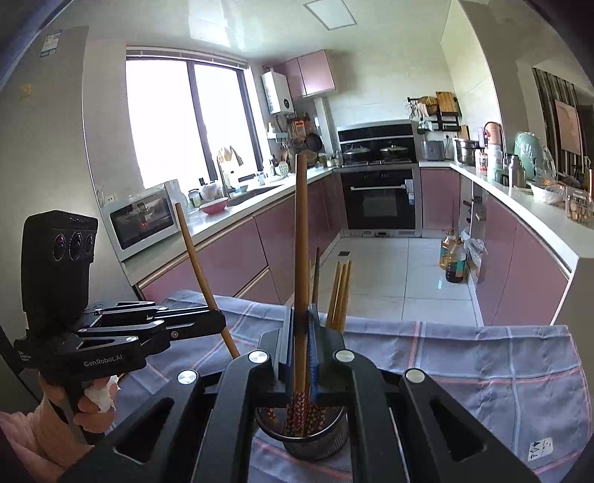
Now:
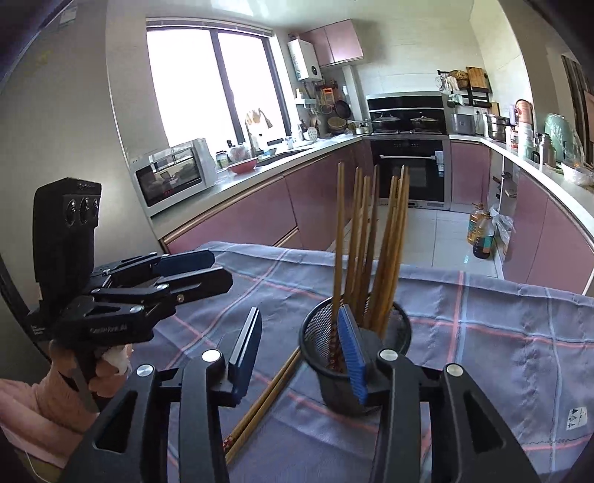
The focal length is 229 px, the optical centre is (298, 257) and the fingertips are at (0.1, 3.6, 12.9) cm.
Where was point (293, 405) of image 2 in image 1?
[259, 451]
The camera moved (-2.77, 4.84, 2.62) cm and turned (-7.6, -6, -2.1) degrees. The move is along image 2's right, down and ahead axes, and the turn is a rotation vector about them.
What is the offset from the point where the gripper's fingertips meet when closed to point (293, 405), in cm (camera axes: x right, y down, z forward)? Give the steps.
In image 1: (259, 451)
Lens distortion: too large to triangulate
Depth ~ 20.9 cm
Right of the camera ~ -0.6 cm
Down from the camera ~ 15.9 cm
From the fingertips = (right, down, depth) - fingertips = (-0.6, 15.9, 20.9) - (0.1, 3.6, 12.9) = (-0.7, 12.3, 8.0) cm
Between the fingers? no
